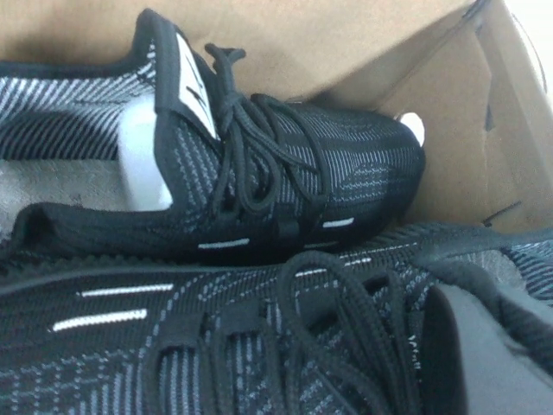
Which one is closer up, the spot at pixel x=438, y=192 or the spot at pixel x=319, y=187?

The spot at pixel x=319, y=187

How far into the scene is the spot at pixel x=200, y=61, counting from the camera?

7.8 inches

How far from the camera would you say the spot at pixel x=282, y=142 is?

8.8 inches

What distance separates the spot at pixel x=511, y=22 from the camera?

10.3 inches

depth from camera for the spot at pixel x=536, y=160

9.7 inches

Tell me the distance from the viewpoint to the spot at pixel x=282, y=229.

9.0 inches

